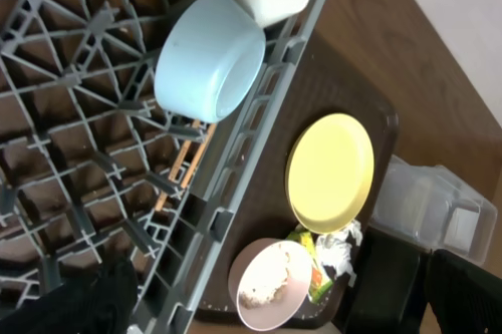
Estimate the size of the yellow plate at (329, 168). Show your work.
Real span ≈ 18.2 cm
Edges: (317, 231), (341, 113)
Apparent span = sqrt((341 - 317)^2 + (231 - 113)^2) = 120 px
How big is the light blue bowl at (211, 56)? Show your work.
Real span ≈ 10.2 cm
Edges: (183, 114), (238, 5)
Apparent span = sqrt((238 - 183)^2 + (114 - 5)^2) = 122 px
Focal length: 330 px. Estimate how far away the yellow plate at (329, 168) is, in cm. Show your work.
Distance from the camera = focal length * real span / apparent span = 330 * 18.2 / 120 = 50.0 cm
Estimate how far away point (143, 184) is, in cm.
34.3
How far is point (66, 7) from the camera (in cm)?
28.4
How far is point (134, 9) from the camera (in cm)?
30.9
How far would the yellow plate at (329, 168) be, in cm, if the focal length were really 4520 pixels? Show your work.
Distance from the camera = focal length * real span / apparent span = 4520 * 18.2 / 120 = 685.5 cm
